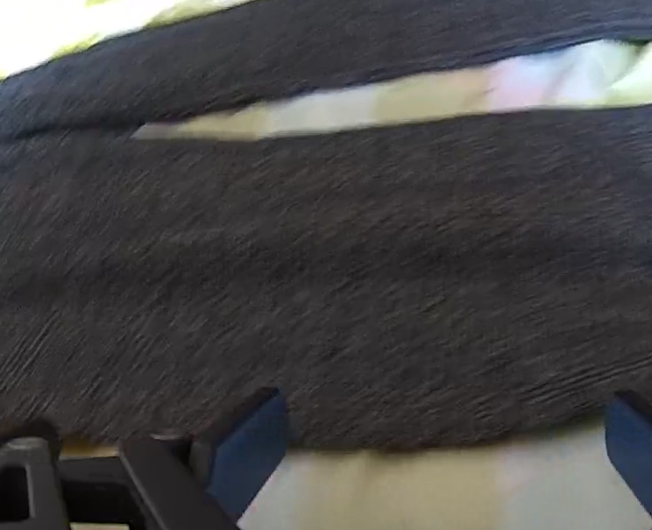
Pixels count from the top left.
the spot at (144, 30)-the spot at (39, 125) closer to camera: the spot at (39, 125)
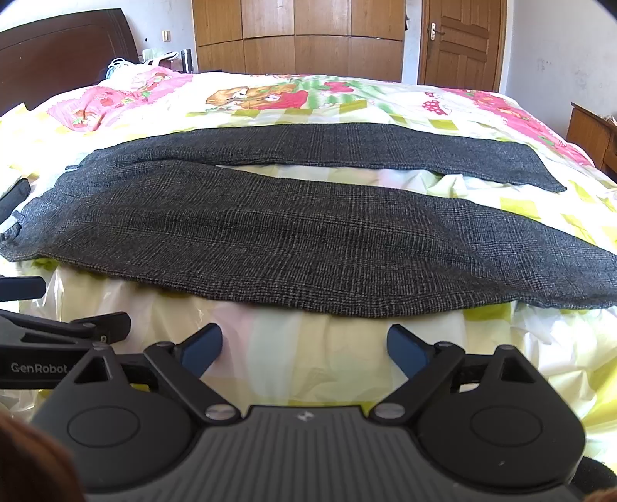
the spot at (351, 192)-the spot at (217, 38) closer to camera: the spot at (351, 192)
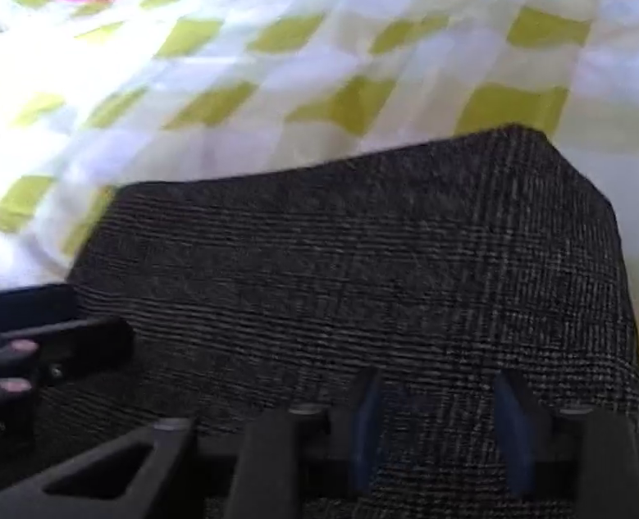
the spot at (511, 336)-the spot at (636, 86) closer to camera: the spot at (511, 336)
